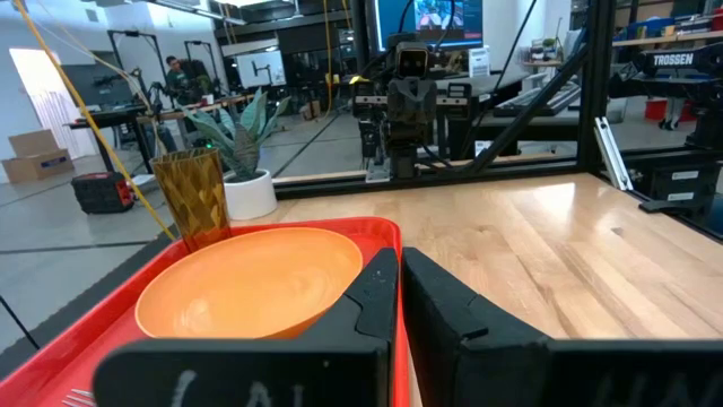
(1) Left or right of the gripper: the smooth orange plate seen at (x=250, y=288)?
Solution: left
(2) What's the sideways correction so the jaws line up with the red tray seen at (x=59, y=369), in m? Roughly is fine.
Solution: left by 0.31m
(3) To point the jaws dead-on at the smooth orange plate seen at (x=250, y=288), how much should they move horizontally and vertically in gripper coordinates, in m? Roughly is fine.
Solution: left by 0.15m; down by 0.20m
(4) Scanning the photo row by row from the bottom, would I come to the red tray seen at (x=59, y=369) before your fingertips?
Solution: yes
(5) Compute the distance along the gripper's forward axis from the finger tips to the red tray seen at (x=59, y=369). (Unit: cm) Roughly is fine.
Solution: 18cm
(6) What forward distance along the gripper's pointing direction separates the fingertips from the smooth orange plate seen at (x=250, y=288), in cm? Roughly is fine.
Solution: 30cm
